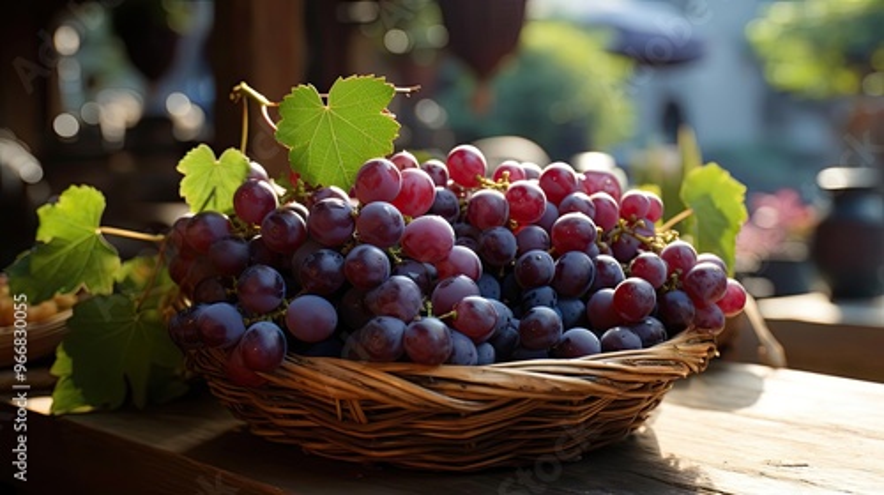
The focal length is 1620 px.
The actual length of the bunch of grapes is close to 25 centimeters.
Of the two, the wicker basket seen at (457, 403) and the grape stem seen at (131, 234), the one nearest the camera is the wicker basket.
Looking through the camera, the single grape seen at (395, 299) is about 70 centimeters away.
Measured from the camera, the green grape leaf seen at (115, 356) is 82 centimeters away.
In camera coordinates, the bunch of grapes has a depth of 73 centimeters.
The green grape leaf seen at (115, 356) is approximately 7 centimeters in width.
